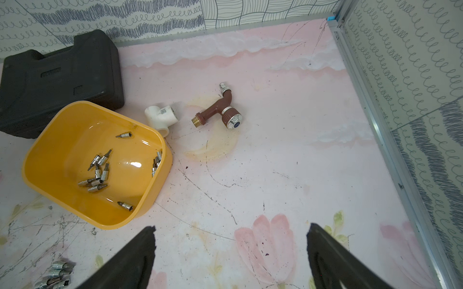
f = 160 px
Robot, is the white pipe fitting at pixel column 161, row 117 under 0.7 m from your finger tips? yes
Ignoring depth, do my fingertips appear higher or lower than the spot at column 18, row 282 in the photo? higher
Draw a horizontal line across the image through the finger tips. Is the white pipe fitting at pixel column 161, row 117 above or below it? above
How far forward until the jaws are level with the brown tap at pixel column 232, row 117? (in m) roughly 0.244 m
